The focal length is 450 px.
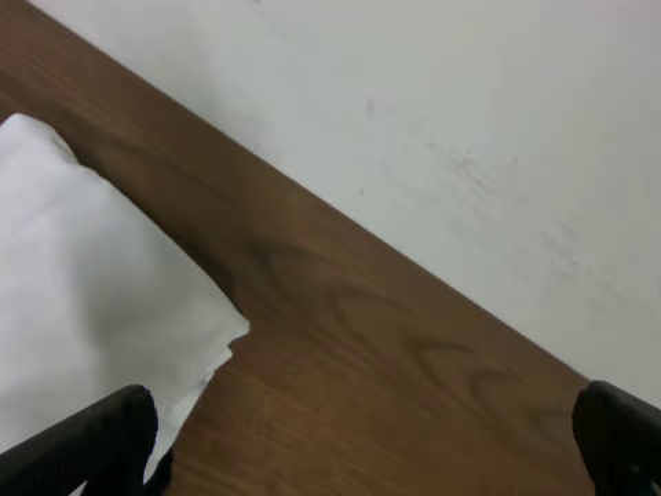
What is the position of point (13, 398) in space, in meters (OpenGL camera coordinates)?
(-0.158, -0.076, -0.235)

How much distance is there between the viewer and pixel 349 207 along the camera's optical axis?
50.4cm

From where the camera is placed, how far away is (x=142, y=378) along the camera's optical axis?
0.267 metres

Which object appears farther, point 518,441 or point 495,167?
point 518,441

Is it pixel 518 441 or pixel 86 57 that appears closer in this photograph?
pixel 86 57

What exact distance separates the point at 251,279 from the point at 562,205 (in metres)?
0.305

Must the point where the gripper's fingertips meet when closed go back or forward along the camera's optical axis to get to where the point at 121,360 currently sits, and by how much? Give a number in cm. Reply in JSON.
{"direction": "forward", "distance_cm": 16.8}

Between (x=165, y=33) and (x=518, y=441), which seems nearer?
(x=165, y=33)

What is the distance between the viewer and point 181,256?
11.73 inches

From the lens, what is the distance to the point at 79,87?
0.409 meters

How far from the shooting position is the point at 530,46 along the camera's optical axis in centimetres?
31.8

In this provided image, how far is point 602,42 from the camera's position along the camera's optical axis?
11.87 inches

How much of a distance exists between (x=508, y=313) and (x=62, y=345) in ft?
1.615

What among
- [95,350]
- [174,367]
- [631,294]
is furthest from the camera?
[631,294]

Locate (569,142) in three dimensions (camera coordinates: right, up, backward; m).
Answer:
(0.205, 0.090, -0.366)

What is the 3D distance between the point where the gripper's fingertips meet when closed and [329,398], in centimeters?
32.9

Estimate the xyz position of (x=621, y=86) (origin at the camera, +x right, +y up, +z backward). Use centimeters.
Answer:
(22.1, 12.3, -32.0)

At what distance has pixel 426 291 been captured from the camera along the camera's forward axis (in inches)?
21.00

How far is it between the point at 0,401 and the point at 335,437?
250 mm

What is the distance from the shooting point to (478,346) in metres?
0.540

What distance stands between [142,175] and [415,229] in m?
0.279

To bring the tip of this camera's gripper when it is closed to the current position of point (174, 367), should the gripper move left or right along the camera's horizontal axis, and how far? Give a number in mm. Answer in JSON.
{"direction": "left", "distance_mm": 101}

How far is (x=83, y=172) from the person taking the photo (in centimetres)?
27.7

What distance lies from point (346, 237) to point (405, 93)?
179mm

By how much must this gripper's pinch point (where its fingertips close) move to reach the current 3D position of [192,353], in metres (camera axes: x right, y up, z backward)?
(-0.093, -0.032, -0.191)

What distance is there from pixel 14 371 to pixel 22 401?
0.63 inches

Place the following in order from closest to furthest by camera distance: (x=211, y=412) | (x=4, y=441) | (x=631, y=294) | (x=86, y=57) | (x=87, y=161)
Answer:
1. (x=4, y=441)
2. (x=211, y=412)
3. (x=87, y=161)
4. (x=86, y=57)
5. (x=631, y=294)
